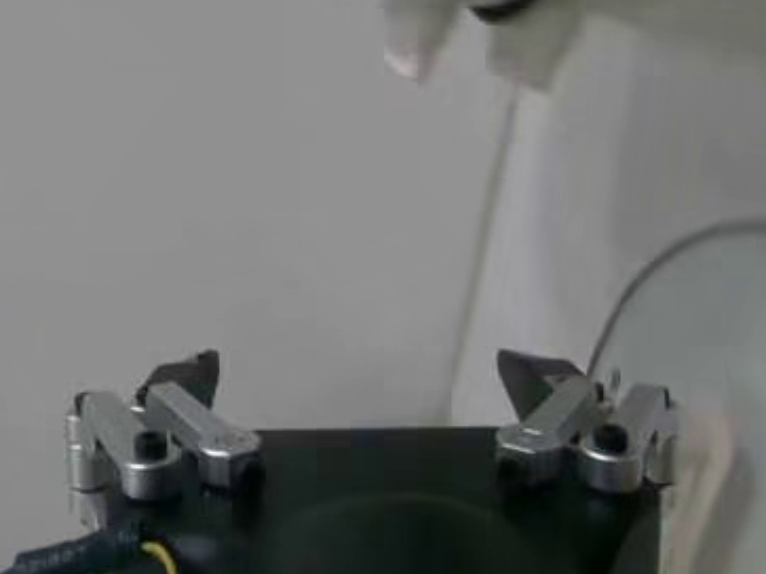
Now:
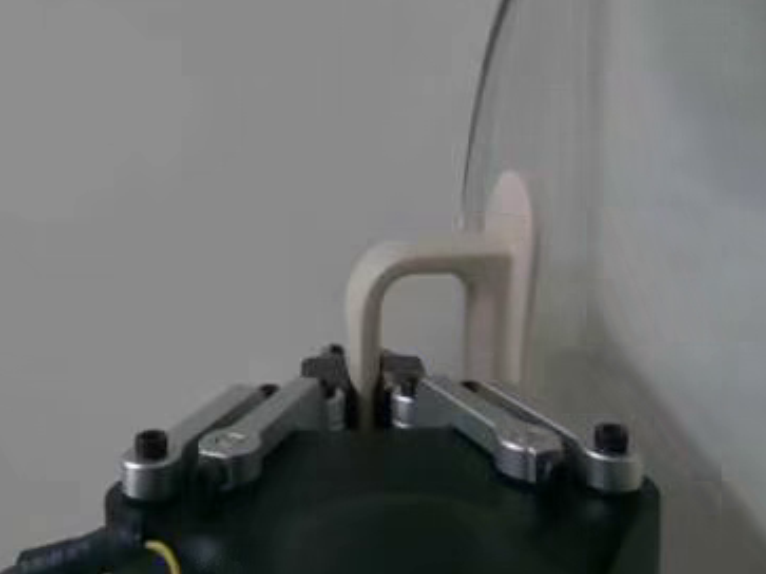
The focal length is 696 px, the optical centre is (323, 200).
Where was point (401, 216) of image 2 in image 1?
[317, 310]
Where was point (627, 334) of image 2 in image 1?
hidden
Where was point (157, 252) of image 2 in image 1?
[94, 298]
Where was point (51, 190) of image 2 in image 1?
[9, 225]
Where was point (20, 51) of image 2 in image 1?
[12, 97]
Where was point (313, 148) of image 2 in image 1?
[255, 238]
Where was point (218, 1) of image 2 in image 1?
[203, 97]
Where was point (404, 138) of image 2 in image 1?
[333, 246]
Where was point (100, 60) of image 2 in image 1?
[85, 121]
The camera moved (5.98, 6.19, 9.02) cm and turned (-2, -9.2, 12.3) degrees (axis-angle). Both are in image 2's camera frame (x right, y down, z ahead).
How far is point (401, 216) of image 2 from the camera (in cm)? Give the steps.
Same point in image 1: (317, 310)
Lens distortion: small
Without the rotation = (317, 310) rotated by (2, 9.2, -12.3) degrees = (450, 273)
Parallax in y = 273 - 216 = 57 px
Pixels from centre = 273 - 200 = 73 px
Depth = (focal length × move down - pixels from centre × move ahead) / parallax = (696 × 6.19 - 73 × 9.02) / 57 = (4308.24 - 658.46) / 57 = 3649.78 / 57 = 64.0 cm
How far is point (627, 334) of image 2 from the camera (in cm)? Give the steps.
Same point in image 1: hidden, so can't triangulate
Estimated depth ≈ 52.8 cm
